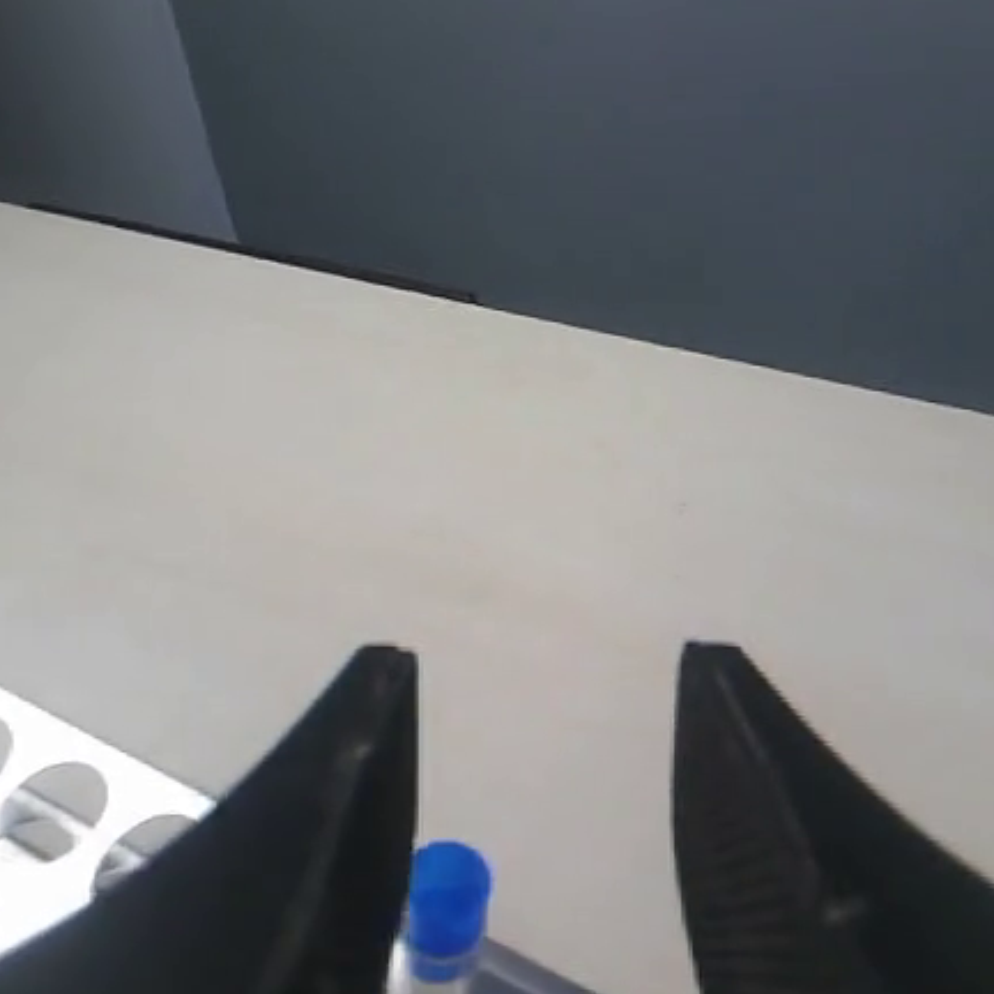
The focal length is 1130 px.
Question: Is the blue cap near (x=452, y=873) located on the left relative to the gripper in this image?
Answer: Yes.

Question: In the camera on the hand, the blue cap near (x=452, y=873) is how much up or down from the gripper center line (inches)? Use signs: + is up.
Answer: -1.4

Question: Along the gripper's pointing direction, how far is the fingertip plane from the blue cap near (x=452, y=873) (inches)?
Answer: 0.7

